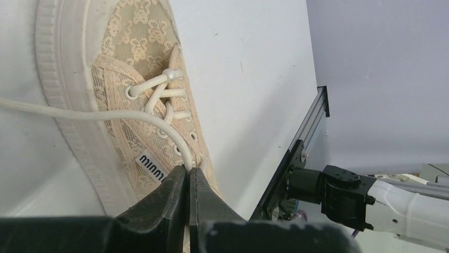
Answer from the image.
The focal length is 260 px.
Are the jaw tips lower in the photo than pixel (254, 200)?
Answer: No
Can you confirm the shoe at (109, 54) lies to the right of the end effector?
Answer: No
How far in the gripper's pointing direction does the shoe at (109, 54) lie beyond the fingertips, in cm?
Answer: 5.4 centimetres
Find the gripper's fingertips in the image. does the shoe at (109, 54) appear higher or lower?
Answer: Higher
